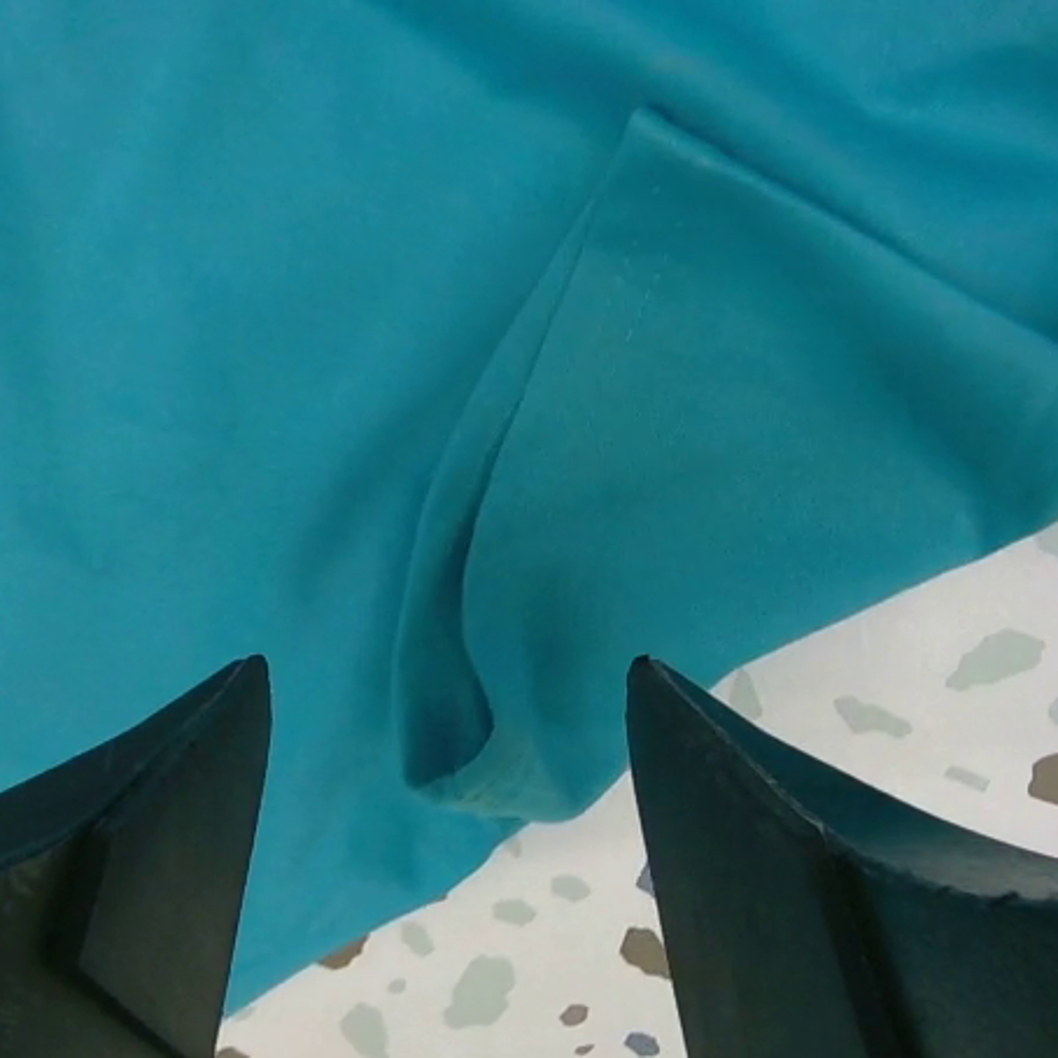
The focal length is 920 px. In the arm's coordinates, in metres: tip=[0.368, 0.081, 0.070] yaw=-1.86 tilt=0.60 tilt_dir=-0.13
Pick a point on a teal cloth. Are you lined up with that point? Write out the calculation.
Teal cloth: pixel (453, 355)
Where the gripper would land if lowered vertically: (474, 590)
Gap right in the picture ~ -0.005 m
Gap up in the picture ~ 0.050 m
Picture right, in the arm's axes = (cos(yaw), sin(yaw)) = (cos(-1.86), sin(-1.86)) = (-0.285, -0.958)
Picture up, in the arm's axes = (-sin(yaw), cos(yaw)) = (0.958, -0.285)
Move = gap right * picture right + gap up * picture up = -0.005 * (-0.285, -0.958) + 0.050 * (0.958, -0.285) = (0.049, -0.009) m
Goal = tip + move = (0.368, 0.081) + (0.049, -0.009) = (0.417, 0.072) m
Length of the move = sqrt(0.049**2 + (-0.009)**2) = 0.050 m
Lined up (within 0.02 m)? 0.050 >= 0.02, so no
